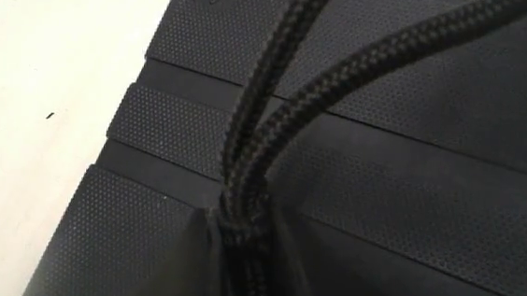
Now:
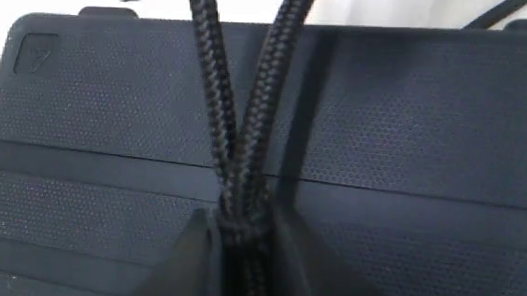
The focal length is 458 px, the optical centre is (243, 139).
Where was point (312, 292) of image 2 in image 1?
on the gripper
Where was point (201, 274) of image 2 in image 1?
on the gripper
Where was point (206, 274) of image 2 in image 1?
on the gripper
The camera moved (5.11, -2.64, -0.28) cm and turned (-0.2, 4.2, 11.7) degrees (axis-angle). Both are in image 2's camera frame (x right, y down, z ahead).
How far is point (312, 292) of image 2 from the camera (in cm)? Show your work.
Match in image 1: it moves with the camera, so can't triangulate
Depth by eye ≈ 7.5 cm
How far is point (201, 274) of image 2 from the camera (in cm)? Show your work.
Match in image 1: it moves with the camera, so can't triangulate
Depth by eye ≈ 8.3 cm
